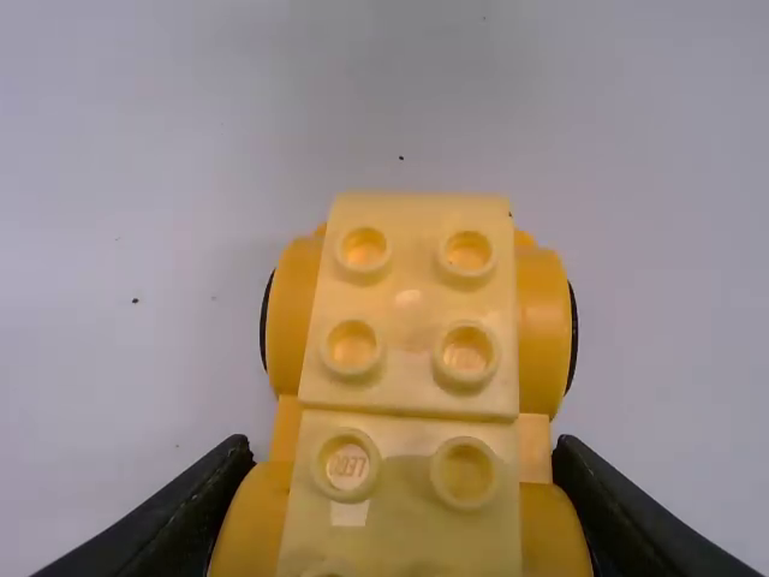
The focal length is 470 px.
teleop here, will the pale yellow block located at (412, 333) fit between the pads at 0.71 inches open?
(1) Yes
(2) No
2

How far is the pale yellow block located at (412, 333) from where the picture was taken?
3 inches.

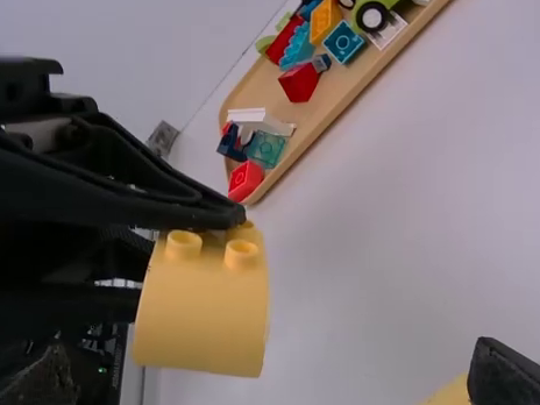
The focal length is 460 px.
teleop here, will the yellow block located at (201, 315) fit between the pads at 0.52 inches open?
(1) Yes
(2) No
2

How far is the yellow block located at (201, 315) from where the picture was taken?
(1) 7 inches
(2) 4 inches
2

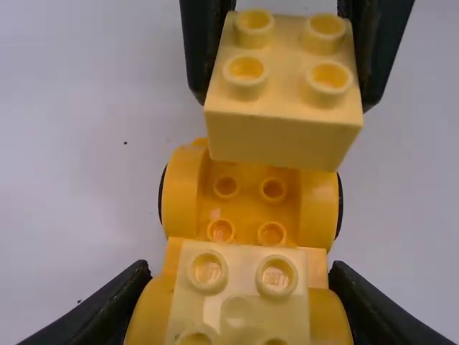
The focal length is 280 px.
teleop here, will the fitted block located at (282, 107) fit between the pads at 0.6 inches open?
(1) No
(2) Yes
1

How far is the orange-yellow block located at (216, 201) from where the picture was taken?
4 inches.

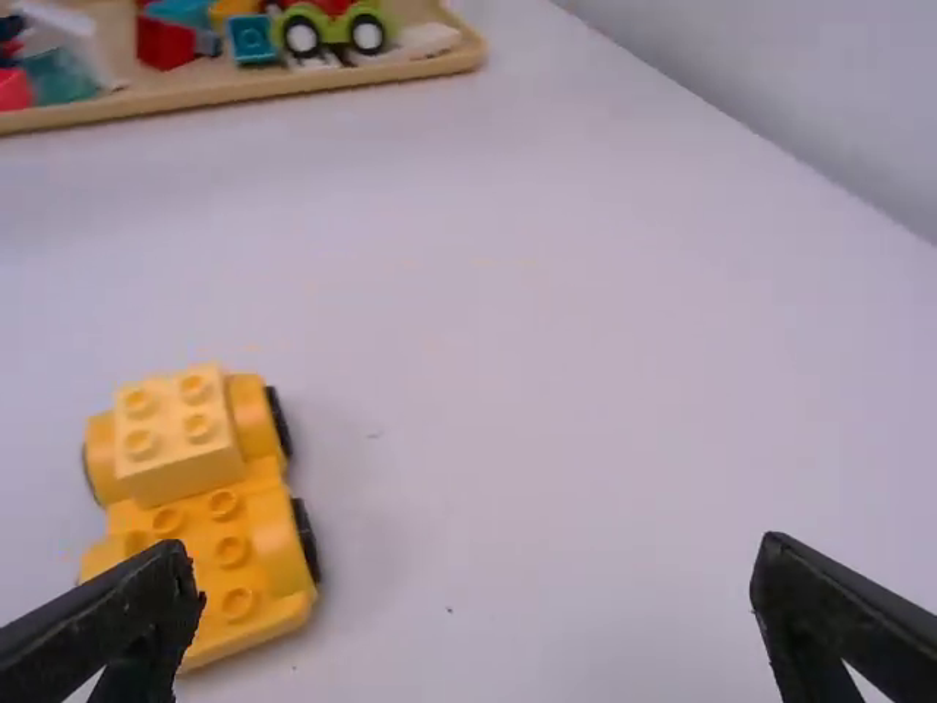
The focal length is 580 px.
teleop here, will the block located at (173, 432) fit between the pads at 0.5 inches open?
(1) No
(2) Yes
1

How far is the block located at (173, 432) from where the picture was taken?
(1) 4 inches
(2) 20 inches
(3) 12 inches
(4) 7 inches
4

